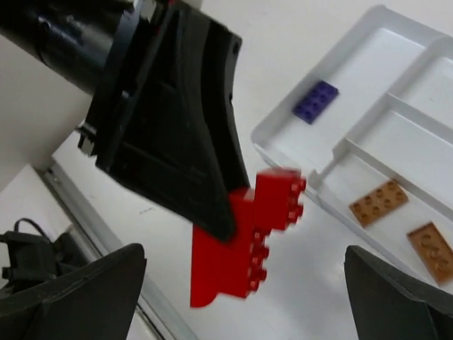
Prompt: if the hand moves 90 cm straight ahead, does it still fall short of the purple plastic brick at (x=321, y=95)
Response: no

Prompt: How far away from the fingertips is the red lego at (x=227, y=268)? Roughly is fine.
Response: 7 cm

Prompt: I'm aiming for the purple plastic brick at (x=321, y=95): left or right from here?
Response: right

